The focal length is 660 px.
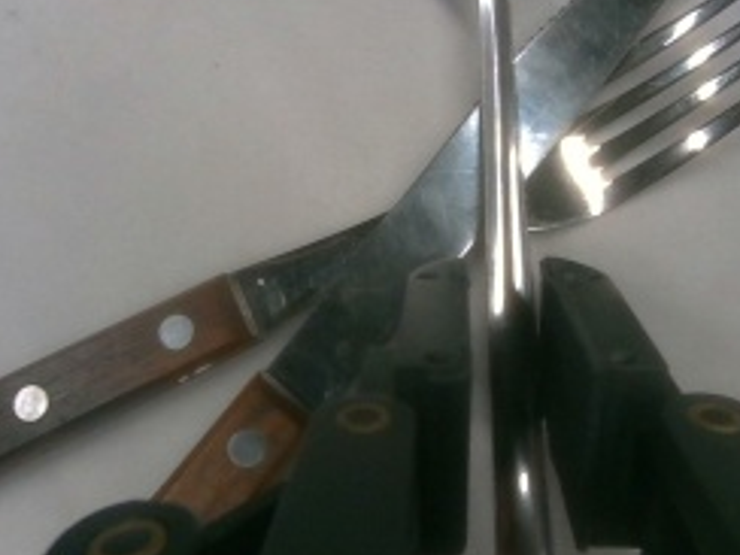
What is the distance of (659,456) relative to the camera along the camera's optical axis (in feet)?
0.211

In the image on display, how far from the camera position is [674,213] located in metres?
0.110

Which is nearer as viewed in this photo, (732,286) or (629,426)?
(629,426)

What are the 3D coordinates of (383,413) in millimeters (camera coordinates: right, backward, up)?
(2, -67, -14)

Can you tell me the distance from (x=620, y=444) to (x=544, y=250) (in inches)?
1.90

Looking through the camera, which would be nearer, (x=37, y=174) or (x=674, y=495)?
(x=674, y=495)

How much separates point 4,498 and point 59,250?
45 millimetres

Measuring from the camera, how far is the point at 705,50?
11.1 centimetres

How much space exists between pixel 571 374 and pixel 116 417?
0.084m

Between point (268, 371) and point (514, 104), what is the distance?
0.060 metres

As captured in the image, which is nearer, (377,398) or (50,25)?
(377,398)

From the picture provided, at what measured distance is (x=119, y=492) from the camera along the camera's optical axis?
0.121 meters

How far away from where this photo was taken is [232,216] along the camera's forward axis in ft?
0.408

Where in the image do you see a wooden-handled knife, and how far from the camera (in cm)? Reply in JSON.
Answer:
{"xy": [471, 177], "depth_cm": 11.1}

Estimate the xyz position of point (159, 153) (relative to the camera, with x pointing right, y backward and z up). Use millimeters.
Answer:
(-39, -129, 23)

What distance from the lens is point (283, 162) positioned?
124 mm

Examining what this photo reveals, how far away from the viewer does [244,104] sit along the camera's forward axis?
127 mm

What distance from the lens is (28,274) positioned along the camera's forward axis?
130mm
